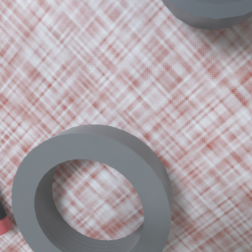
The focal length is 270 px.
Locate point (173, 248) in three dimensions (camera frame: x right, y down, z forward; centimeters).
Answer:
(3.6, 9.2, 19.6)

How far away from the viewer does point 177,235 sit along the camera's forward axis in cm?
19.3

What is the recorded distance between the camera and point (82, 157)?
0.169 m

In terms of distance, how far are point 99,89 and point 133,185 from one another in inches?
2.65

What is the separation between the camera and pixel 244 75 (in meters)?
0.157

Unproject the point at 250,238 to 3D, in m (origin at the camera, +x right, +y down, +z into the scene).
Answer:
(0.088, 0.079, 0.180)

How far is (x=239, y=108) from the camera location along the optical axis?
0.162 m

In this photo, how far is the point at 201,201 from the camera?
18.2 centimetres

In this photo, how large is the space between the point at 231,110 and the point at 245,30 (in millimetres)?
48

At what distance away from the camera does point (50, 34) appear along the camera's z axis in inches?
7.10

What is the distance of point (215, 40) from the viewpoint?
156mm

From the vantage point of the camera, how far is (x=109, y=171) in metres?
0.194

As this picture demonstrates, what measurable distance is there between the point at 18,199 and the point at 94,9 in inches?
5.37

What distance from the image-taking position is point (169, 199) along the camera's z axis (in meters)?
0.168

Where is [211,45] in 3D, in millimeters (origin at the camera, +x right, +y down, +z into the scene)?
(52, -49, 158)

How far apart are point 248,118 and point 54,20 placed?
14.0cm
